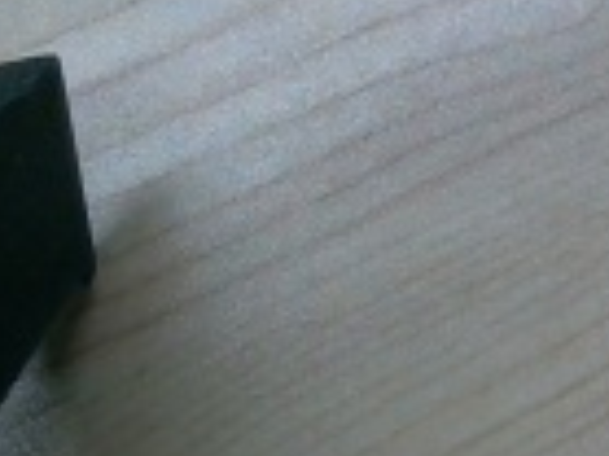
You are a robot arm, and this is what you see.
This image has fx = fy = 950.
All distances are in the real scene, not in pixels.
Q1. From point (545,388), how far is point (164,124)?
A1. 0.050 meters.

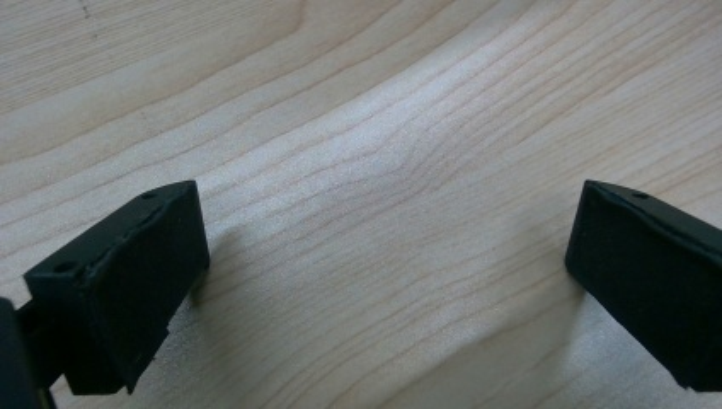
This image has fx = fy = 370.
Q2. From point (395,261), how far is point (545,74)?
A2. 0.084 meters.

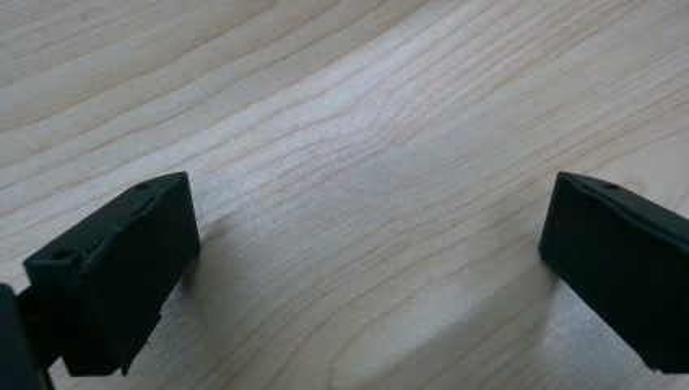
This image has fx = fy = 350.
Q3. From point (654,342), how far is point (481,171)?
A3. 0.060 meters.

